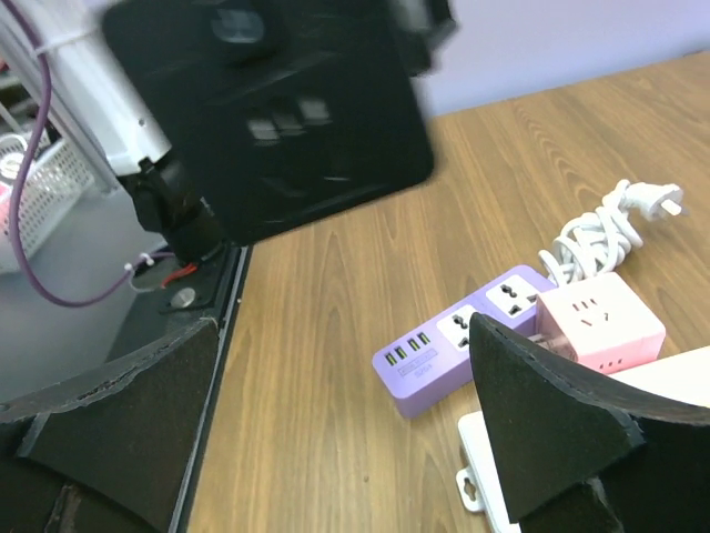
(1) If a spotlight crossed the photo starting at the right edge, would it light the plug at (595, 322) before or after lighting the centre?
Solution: before
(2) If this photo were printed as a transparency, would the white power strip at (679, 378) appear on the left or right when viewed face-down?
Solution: left
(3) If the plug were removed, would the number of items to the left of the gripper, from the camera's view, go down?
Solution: no
